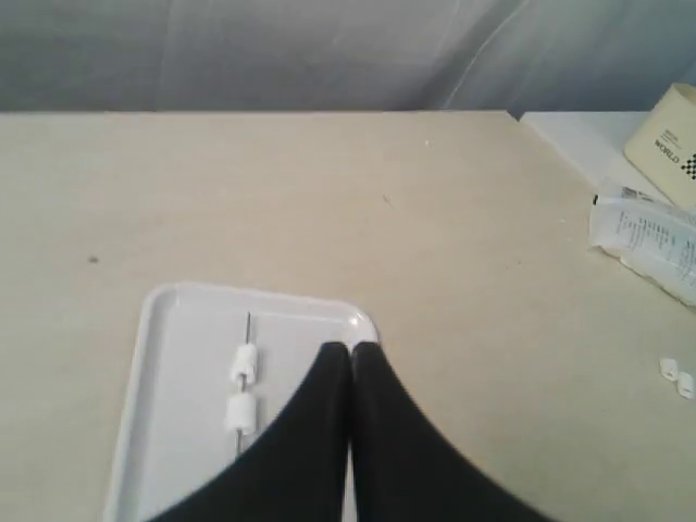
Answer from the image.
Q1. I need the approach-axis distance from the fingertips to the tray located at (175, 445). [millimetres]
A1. Roughly 180 mm.

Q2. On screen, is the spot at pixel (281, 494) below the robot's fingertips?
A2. Yes.

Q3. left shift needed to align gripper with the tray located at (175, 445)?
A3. yes

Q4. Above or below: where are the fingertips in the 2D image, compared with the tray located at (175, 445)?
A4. Above.

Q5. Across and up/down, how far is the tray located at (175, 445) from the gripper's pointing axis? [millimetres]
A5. 113 mm left, 178 mm down.

